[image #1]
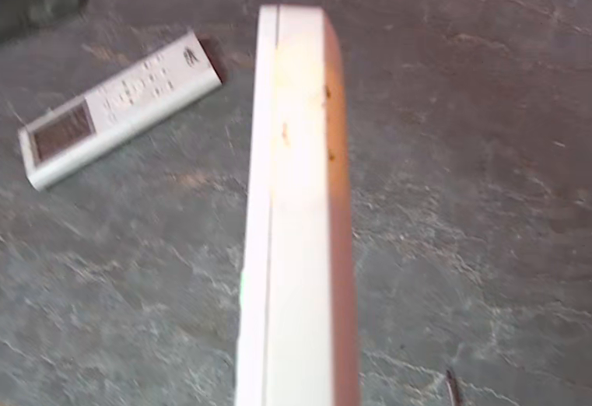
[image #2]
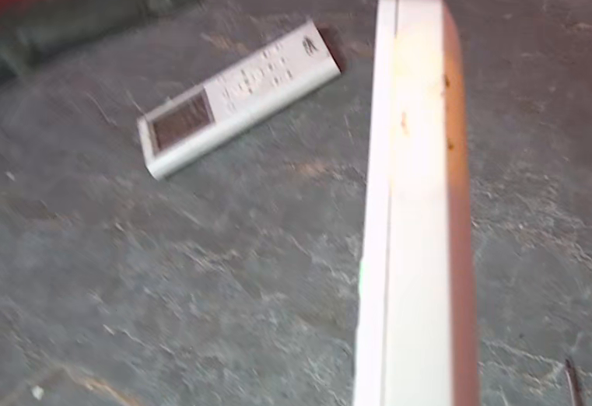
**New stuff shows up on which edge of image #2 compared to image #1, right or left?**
Left

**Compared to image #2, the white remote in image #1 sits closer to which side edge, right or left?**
Left

